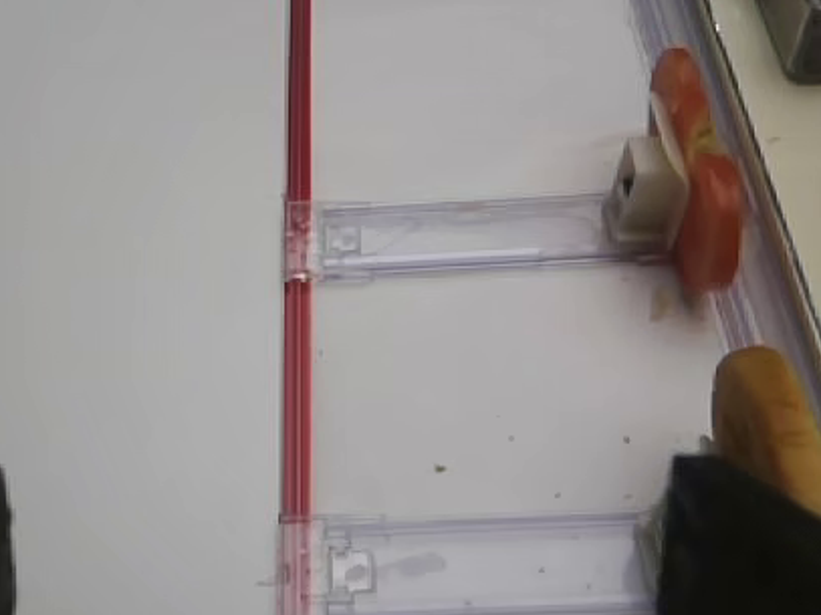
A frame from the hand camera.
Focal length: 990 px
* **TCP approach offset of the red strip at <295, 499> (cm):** 18
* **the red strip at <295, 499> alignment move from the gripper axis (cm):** left 1; down 11
